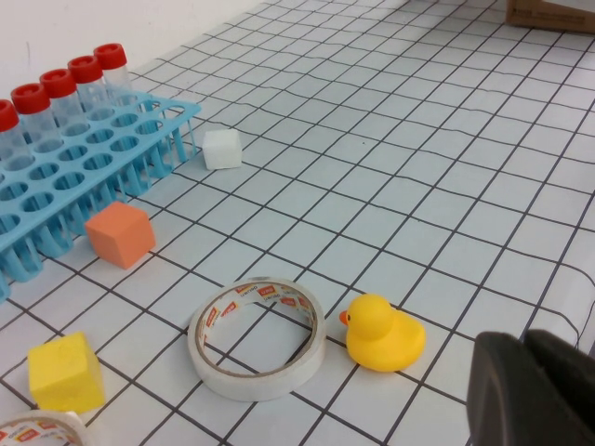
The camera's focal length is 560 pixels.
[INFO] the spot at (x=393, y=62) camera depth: 75 cm
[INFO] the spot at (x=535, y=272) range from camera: 42 cm
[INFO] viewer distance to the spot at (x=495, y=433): 10 cm
